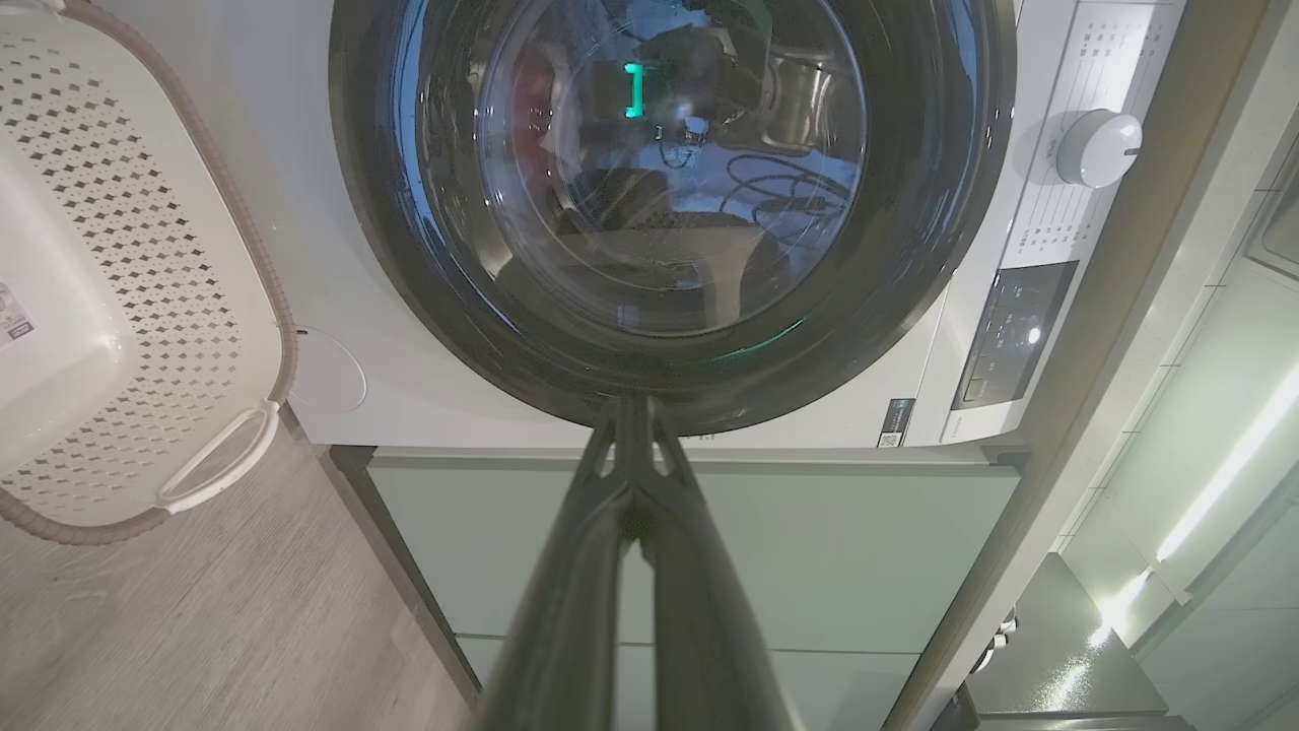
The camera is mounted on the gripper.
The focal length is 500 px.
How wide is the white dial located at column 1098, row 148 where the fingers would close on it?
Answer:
2.3 in.
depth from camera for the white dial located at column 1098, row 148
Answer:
14.1 in.
